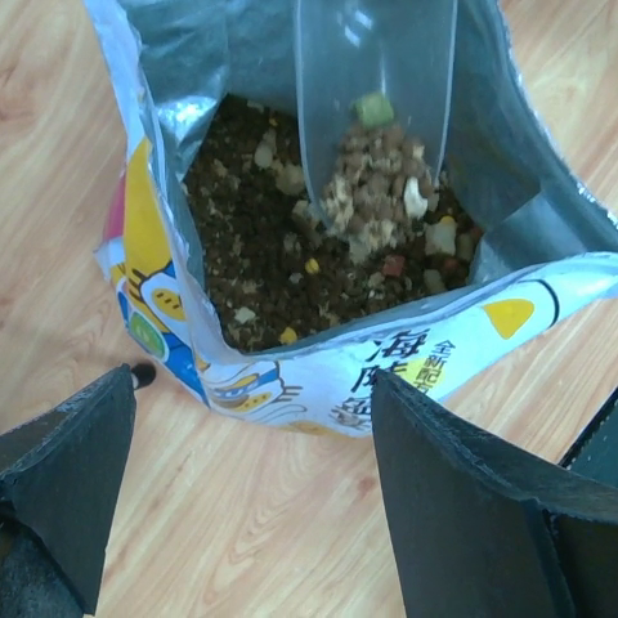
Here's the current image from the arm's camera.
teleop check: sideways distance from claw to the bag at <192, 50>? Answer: left: 2.4 cm
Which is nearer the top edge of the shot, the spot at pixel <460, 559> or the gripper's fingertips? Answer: the gripper's fingertips
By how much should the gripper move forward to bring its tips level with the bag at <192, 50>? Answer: about 13.2 cm
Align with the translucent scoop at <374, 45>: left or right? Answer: right
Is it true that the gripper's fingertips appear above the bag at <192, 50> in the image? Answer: no
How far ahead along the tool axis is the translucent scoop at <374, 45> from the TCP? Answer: about 19.7 cm
